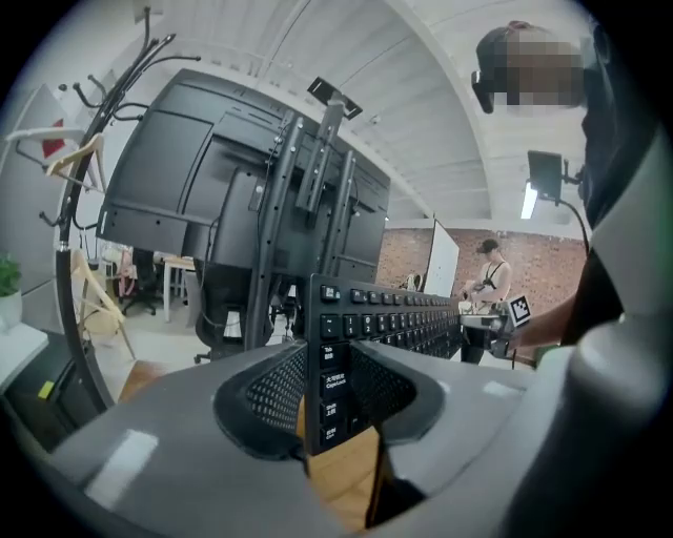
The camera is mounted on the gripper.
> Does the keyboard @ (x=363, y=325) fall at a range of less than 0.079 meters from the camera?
No
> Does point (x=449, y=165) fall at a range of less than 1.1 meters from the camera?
No
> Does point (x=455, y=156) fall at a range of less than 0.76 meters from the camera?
No
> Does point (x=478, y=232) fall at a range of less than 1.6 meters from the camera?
No
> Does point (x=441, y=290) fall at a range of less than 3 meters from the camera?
Yes
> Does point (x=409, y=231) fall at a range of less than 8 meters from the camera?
Yes
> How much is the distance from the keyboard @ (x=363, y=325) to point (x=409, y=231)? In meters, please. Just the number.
4.6
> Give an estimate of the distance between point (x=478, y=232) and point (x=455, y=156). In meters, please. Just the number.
2.0
